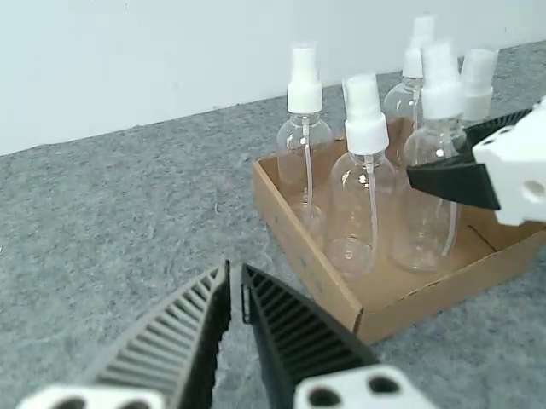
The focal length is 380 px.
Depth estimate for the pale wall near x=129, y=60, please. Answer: 405 mm.
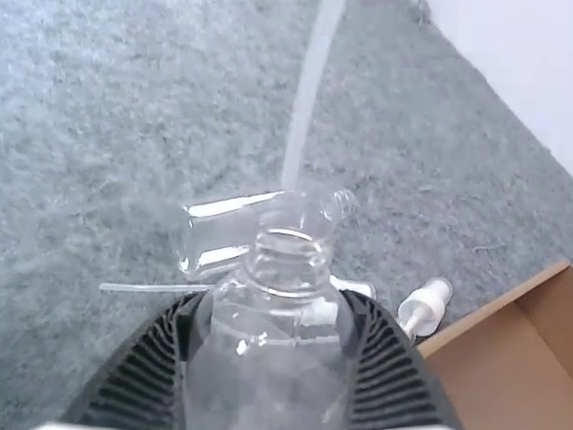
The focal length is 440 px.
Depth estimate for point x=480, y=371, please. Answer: 259 mm.
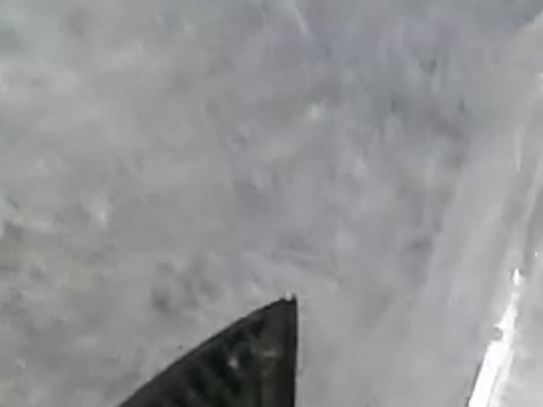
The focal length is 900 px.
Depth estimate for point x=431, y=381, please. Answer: 233 mm.
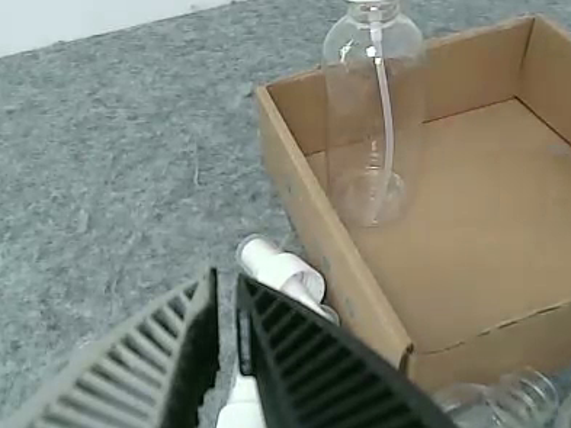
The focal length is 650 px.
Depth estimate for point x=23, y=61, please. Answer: 522 mm.
